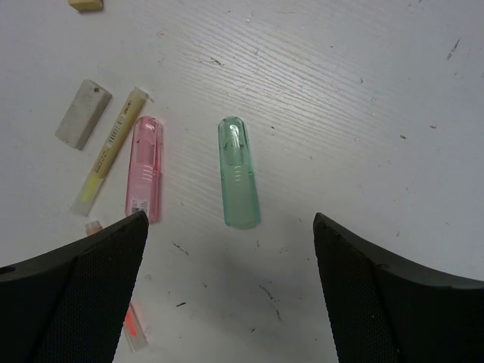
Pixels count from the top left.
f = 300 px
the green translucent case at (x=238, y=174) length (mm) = 87
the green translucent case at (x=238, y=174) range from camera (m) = 0.22
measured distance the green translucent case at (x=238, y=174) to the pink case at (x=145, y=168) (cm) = 7
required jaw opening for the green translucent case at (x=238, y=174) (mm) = 26
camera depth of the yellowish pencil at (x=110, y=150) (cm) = 24
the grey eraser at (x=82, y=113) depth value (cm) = 24
